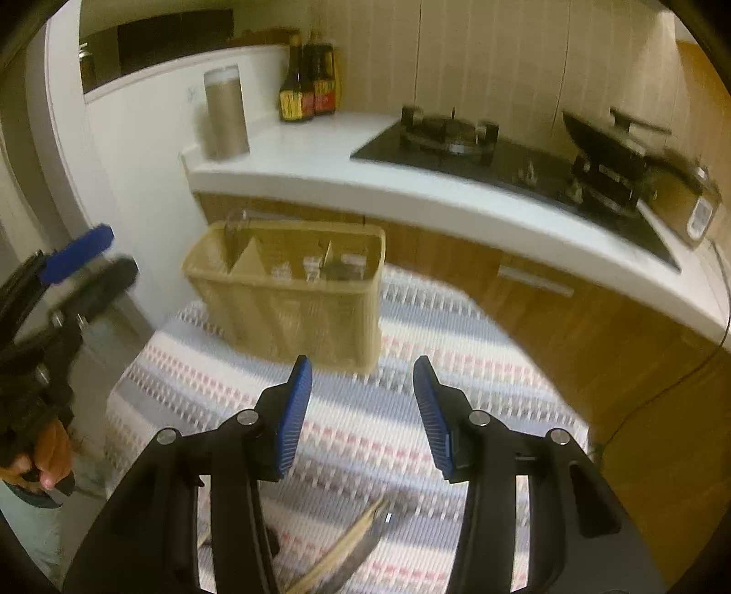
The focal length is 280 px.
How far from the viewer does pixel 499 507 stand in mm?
44

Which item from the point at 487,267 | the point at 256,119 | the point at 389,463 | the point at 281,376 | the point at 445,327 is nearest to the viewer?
the point at 389,463

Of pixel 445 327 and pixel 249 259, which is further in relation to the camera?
pixel 445 327

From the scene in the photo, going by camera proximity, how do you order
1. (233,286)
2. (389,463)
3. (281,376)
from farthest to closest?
(281,376)
(389,463)
(233,286)

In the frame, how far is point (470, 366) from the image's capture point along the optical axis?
0.311 m

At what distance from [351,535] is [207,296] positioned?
0.883 feet

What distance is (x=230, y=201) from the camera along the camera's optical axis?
50.1 centimetres

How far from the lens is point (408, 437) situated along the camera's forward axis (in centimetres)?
26.3

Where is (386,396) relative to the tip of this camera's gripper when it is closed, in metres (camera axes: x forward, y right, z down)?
(0.165, 0.023, 0.071)

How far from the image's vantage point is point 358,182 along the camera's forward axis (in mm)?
386

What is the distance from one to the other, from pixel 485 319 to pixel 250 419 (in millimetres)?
340

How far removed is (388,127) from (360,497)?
0.730m

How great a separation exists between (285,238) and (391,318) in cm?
16.9

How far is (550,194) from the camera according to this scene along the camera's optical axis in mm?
393

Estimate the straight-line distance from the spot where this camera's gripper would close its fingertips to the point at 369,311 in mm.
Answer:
102

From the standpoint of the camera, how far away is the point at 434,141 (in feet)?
1.695

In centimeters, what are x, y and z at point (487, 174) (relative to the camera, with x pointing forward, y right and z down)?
(42.8, 21.7, -21.7)

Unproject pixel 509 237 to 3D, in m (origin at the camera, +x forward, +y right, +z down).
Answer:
(0.354, 0.204, -0.085)

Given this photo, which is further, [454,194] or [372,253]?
[454,194]

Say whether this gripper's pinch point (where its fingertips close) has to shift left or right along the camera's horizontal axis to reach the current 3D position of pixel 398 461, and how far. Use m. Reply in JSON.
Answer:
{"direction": "right", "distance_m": 0.033}

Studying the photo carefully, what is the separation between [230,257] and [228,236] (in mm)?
25

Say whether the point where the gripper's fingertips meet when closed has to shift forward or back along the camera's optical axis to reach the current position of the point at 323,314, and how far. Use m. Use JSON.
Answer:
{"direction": "forward", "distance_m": 0.102}

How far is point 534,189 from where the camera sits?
396mm

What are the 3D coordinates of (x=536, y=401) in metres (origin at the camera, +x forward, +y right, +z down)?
(0.272, 0.203, 0.123)

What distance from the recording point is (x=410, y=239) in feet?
1.435

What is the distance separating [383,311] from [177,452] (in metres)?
0.321

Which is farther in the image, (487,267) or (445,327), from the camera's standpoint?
(487,267)
